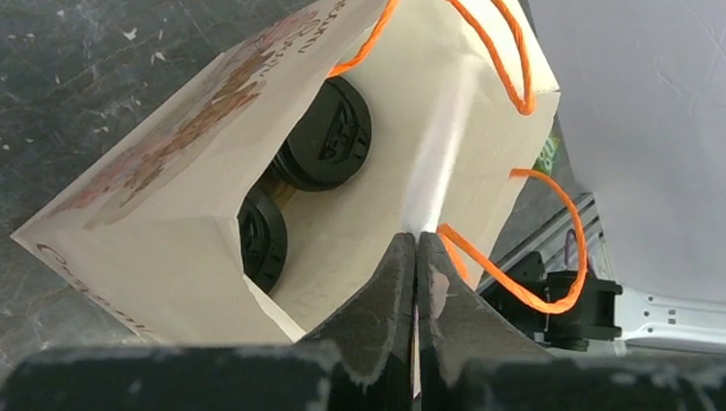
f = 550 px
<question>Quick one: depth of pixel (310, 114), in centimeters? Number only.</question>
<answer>38.2</answer>
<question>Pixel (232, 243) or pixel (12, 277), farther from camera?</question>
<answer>pixel (12, 277)</answer>
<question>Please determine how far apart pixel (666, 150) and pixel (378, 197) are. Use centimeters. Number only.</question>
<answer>60.7</answer>
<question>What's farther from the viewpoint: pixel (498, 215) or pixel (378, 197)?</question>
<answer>pixel (378, 197)</answer>
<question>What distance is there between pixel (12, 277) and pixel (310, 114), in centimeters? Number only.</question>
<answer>21.5</answer>
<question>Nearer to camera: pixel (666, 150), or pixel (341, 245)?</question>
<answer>pixel (341, 245)</answer>
